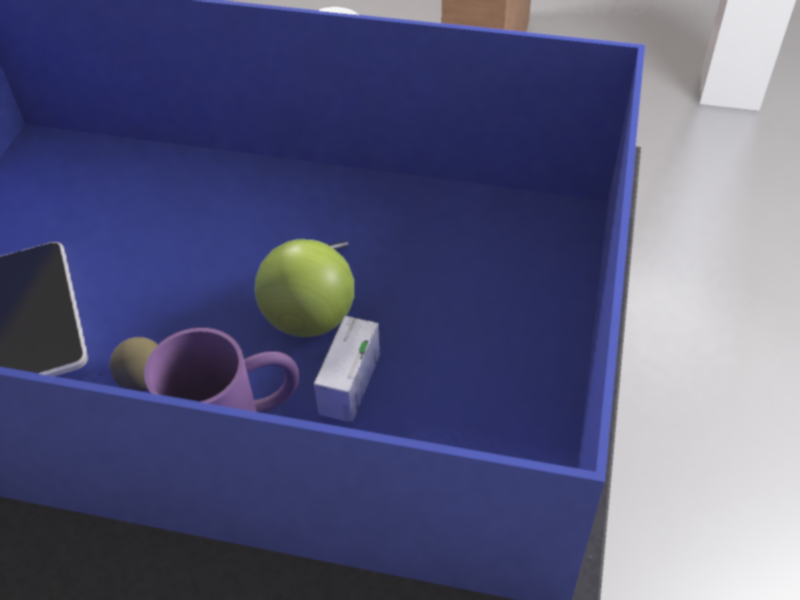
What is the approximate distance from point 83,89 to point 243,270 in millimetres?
258

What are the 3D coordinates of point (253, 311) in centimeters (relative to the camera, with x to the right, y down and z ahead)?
(-12.4, 1.0, 80.5)

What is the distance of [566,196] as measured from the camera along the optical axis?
34.88 inches

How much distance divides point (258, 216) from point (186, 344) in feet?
0.737

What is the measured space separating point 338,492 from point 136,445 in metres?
0.129

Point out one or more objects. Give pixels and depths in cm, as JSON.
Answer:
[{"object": "box", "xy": [347, 369], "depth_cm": 71.2}]

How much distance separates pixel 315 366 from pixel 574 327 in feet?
0.705

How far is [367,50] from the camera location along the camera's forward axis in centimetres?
81.2

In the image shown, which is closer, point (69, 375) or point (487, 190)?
point (69, 375)

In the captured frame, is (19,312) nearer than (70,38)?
Yes

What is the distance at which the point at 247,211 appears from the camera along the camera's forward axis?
883 mm

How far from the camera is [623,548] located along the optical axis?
1.529 meters

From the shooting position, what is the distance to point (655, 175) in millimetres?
2095

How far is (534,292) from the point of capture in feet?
2.660

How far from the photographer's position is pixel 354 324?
2.426ft

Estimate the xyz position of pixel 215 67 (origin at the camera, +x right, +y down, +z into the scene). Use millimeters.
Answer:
(-167, -211, 863)

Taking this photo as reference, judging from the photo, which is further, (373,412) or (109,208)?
(109,208)

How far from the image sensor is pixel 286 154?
0.926 m
